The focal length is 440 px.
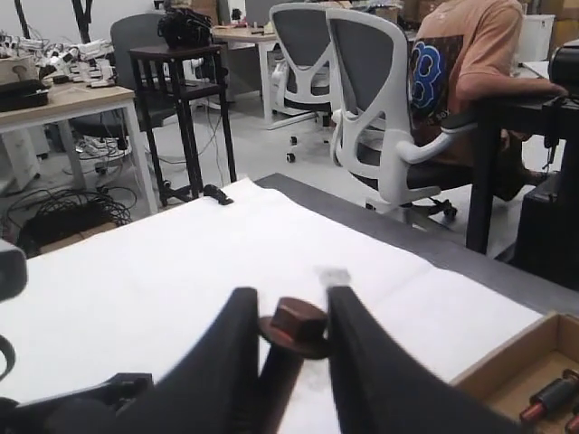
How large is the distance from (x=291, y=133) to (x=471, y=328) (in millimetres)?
3241

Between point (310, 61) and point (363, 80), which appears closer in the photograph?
point (363, 80)

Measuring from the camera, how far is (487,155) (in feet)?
4.527

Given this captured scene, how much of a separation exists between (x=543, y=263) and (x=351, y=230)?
123.2 cm

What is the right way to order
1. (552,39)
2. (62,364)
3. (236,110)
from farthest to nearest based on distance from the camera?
(552,39) > (236,110) > (62,364)

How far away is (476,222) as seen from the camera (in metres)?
1.478

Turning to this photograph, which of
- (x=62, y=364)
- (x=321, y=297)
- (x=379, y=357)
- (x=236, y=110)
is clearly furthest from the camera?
(x=236, y=110)

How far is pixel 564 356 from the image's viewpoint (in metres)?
0.413

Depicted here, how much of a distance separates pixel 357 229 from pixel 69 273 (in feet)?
1.328

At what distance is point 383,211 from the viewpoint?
2238mm

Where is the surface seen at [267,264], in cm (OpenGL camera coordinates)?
(-2.9, -8.9, -58.8)

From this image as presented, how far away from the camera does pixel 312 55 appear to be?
272.8cm

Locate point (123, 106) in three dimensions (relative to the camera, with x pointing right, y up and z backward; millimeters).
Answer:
(-637, 349, -1719)

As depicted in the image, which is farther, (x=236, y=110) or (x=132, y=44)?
(x=236, y=110)

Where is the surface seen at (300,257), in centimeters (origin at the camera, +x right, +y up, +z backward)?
(1.5, -8.1, -59.9)

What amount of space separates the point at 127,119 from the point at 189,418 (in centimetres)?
186.7

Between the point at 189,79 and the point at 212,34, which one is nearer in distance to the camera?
the point at 212,34

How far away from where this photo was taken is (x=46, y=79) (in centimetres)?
187.9

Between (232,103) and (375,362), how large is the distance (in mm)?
4743

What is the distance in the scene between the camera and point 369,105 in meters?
1.608

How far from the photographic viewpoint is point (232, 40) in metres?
3.771

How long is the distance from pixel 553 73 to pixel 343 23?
0.845 metres

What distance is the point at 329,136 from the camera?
3.519 metres
